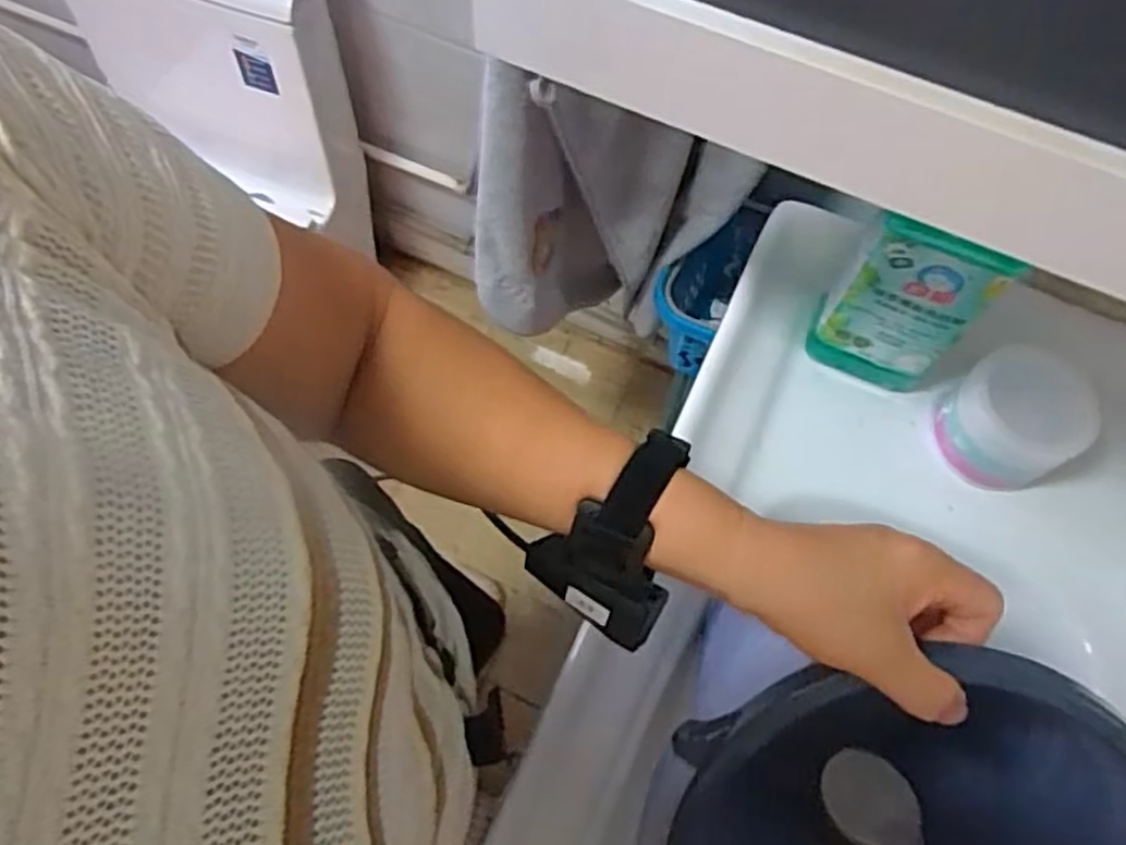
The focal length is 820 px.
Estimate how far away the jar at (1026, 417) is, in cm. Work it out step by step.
Edge pixels: (931, 417), (1100, 417)
Physical span ≈ 12.8 cm
Apparent span = 1100 − 931 = 169 px
Depth = focal length × physical span ÷ apparent span = 820 × 12.8 ÷ 169 = 62.1 cm
